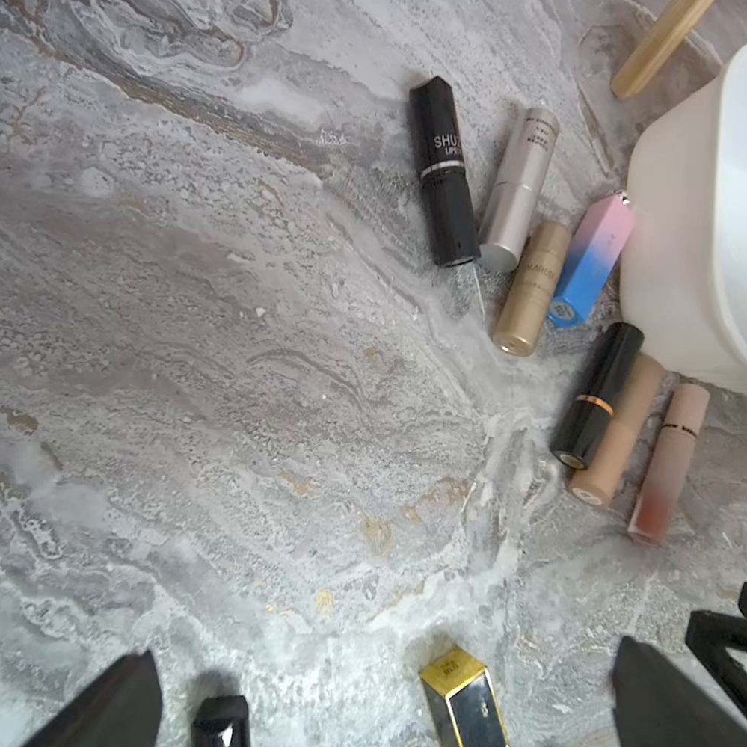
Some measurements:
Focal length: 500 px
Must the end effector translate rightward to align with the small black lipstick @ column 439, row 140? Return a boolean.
true
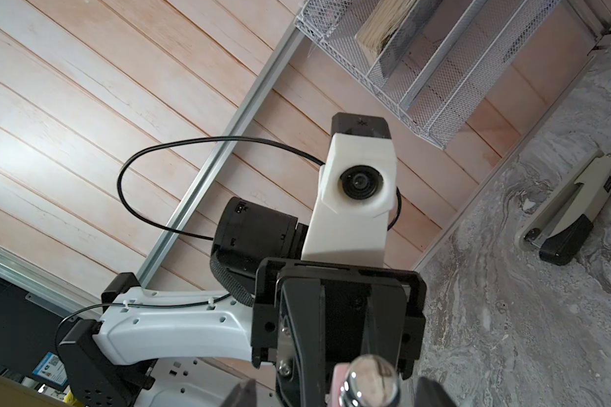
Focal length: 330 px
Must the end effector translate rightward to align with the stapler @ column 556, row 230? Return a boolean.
true
